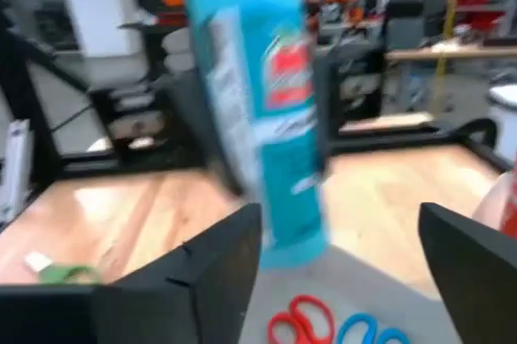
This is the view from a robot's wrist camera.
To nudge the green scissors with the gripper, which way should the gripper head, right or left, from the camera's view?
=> Left.
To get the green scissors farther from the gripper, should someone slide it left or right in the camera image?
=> Left.
